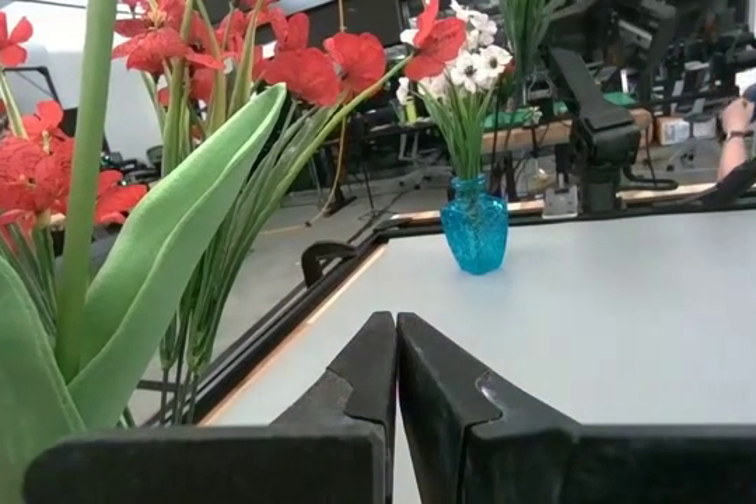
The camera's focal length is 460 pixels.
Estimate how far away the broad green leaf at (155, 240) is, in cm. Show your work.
Actual size ≈ 1.9 cm
Opposite edges: (124, 224), (197, 263)
Apparent size = √((197 − 124)² + (263 − 224)²) = 83 px
Distance from the camera = focal length × actual size / apparent size = 460 × 1.9 / 83 = 10.5 cm
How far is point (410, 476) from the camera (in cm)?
31.1
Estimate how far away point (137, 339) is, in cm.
9.5
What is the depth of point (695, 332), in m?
0.387
